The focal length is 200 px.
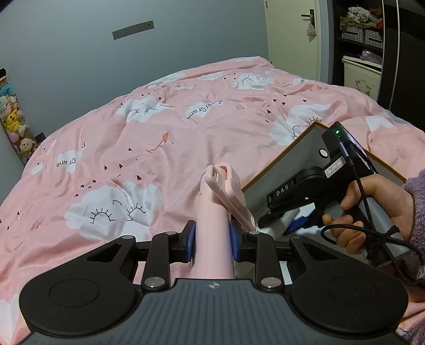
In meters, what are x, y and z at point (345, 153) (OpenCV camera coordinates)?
(0.138, -0.024, 0.172)

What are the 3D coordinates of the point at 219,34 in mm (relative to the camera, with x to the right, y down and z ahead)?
(64, -1631, 1843)

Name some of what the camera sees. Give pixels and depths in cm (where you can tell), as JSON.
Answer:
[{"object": "container", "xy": [279, 169], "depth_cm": 32.9}, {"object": "pink cloud-print bedspread", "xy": [148, 149]}]

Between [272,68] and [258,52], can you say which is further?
[258,52]

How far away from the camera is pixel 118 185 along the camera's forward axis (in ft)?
1.460

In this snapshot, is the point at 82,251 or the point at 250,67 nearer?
the point at 82,251

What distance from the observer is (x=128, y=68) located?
166.6cm

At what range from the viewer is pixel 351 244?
0.164 m

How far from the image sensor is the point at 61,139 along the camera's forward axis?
0.639 metres

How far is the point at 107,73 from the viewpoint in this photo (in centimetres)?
159.5

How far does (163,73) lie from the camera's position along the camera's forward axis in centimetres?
186.4

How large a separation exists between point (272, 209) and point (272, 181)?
0.310 ft

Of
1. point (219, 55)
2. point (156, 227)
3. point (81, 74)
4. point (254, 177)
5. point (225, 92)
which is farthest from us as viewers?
point (219, 55)

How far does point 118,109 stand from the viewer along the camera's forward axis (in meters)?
0.739

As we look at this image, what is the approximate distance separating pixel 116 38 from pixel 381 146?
2165 millimetres

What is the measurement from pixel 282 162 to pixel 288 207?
0.102 m

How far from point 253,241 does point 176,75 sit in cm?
130.9

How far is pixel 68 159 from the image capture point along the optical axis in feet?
1.884
